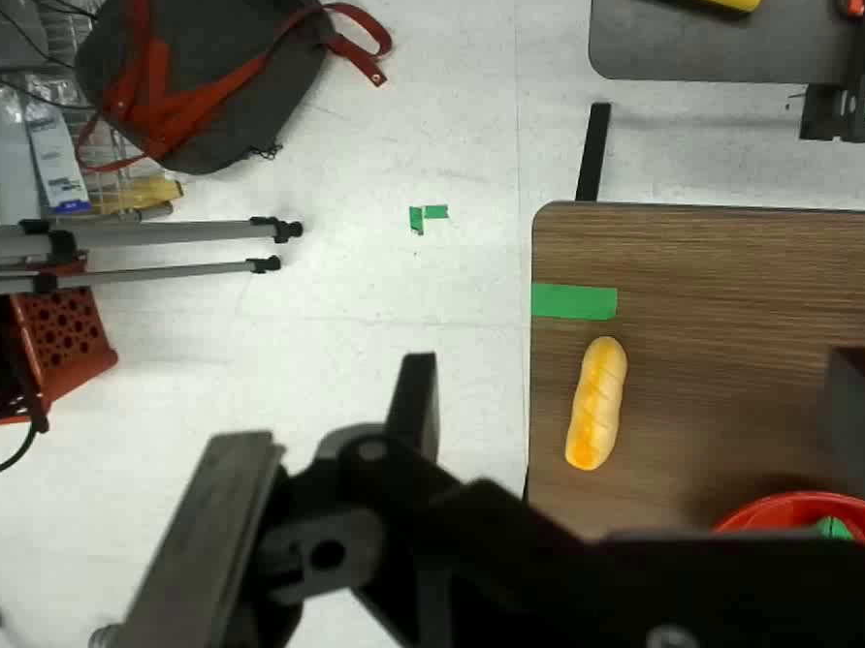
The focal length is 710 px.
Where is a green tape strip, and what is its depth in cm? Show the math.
Position in the image: (574, 302)
Edges: (531, 299), (617, 305)
Apparent span = √((617 - 531)² + (305 - 299)²) = 86 px
Real span ≈ 6.1 cm
Distance = focal length × real span / apparent span = 710 × 6.1 / 86 = 50.4 cm
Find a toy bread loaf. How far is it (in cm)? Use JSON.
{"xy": [597, 402], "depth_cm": 48.7}
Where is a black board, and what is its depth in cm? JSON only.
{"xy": [710, 46], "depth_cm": 44.5}
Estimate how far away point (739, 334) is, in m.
0.487
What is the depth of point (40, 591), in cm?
177.5
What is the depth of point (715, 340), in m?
0.492
